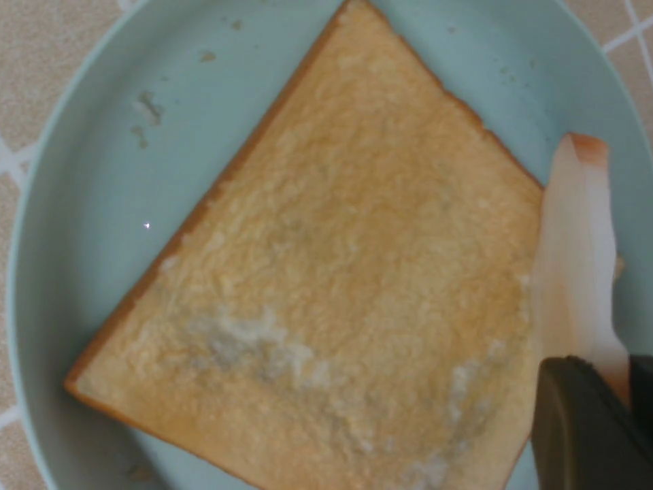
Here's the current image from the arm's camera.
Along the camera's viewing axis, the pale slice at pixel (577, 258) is 12.8 cm out.
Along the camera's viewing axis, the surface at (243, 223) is 14.7 cm out.
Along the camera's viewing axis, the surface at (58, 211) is 13.9 cm out.
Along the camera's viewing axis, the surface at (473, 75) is 19.4 cm out.
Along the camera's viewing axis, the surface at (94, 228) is 14.9 cm out.
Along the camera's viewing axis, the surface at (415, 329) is 16.5 cm out.
